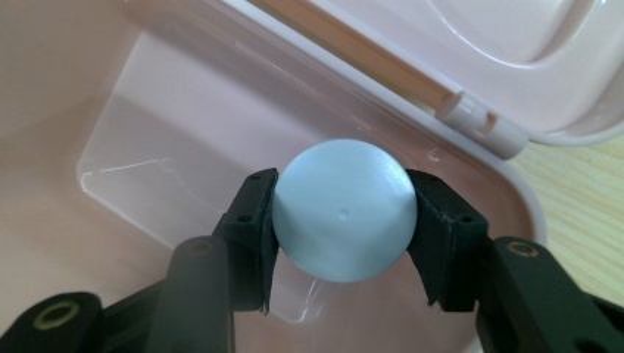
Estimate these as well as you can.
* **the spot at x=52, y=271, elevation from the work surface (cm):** 6.9
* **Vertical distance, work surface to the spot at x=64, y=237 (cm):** 4.5
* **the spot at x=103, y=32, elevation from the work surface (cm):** 1.8
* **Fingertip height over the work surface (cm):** 10.1
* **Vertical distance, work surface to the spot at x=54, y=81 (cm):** 3.5
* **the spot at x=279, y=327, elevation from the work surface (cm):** 0.0
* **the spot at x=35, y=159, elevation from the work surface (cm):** 3.2
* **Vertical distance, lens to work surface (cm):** 21.1
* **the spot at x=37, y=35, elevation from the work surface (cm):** 5.0
